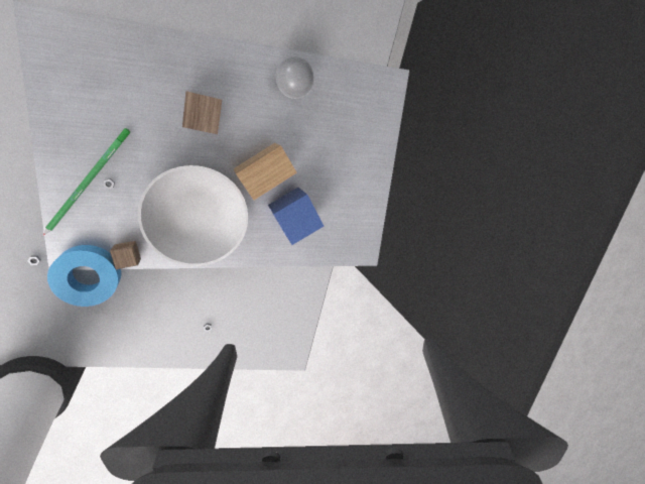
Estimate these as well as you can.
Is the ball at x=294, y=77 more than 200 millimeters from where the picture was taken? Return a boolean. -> true
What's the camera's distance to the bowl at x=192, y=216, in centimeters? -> roughly 43.4 centimeters
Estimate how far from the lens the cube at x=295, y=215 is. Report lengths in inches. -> roughly 16.8 inches
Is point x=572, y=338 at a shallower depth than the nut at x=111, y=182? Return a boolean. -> false
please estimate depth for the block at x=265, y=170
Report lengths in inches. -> roughly 16.0 inches
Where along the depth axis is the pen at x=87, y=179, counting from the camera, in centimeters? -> roughly 38.7 centimeters
